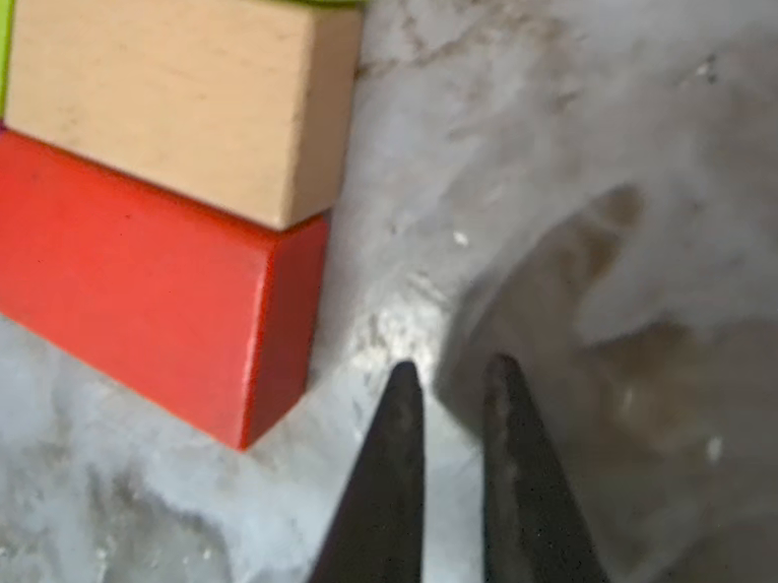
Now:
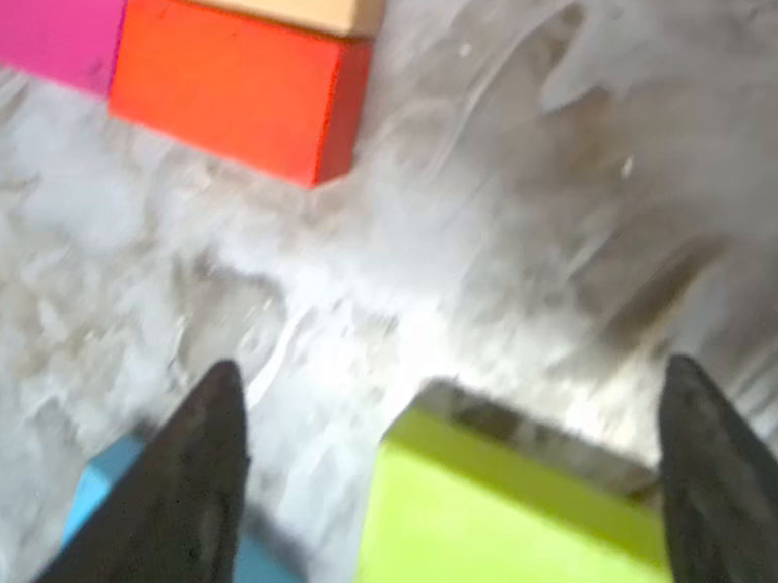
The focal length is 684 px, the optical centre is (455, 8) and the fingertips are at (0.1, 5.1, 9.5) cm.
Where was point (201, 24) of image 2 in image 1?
[87, 195]
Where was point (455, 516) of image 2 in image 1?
out of view
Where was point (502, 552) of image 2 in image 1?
out of view
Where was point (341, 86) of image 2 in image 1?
[276, 300]
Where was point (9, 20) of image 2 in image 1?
out of view
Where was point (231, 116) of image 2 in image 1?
[128, 331]
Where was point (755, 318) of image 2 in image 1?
out of view
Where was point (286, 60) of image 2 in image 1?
[199, 259]
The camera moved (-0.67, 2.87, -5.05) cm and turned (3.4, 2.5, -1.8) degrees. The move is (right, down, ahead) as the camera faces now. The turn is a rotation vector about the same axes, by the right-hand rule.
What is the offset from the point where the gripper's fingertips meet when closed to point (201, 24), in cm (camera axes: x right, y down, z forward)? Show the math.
In image 1: (87, 195)
Lens distortion: small
Corrected for the turn = (87, 195) rotated by (-3.4, -2.5, 1.8) degrees = (34, 232)
Disparity in y = 232 − 24 = 208 px
Pixels from centre = 232 − 8 = 224 px
Depth = (focal length × move down − pixels from centre × move ahead) / disparity = (684 × 2.87 − 224 × (-5.05)) / 208 = (1963.08 − (-1131.2)) / 208 = 3094.28 / 208 = 14.9 cm
Right of the camera = (x − centre x) × depth / focal length = (201 − 455) × 14.9 / 684 = -5.5 cm
Down from the camera = (y − centre y) × depth / focal length = (24 − 8) × 14.9 / 684 = 0.3 cm
Offset = (right, down, depth) − fingertips = (-5.5, 0.3, 14.9) − (0.1, 5.1, 9.5) = (-5.6, -4.8, 5.4) cm
Between the fingers? no
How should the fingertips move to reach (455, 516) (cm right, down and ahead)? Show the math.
In image 1: out of view, so can't triangulate
Depth ≈ 12.8 cm
Right of the camera ≈ 0.0 cm
Down from the camera ≈ 8.9 cm
Offset = (right, down, depth) − fingertips = (0.0, 8.9, 12.8) − (0.1, 5.1, 9.5) = (-0.1, 3.8, 3.3) cm
Between the fingers? no
